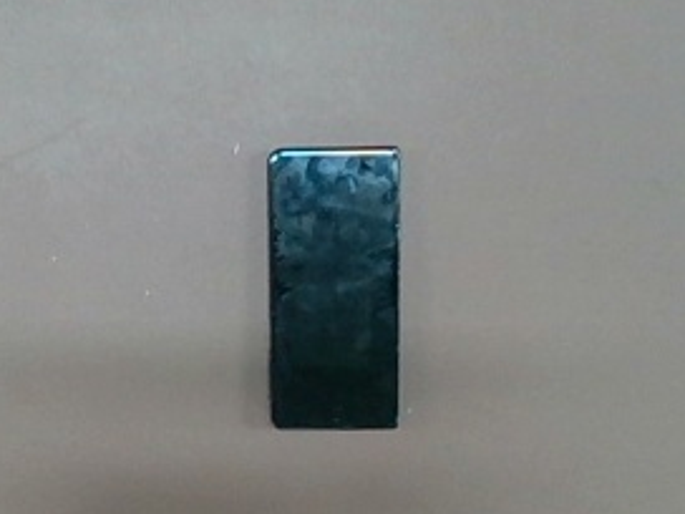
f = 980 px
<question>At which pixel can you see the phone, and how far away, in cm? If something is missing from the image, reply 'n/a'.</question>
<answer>(336, 293), 54.5cm</answer>
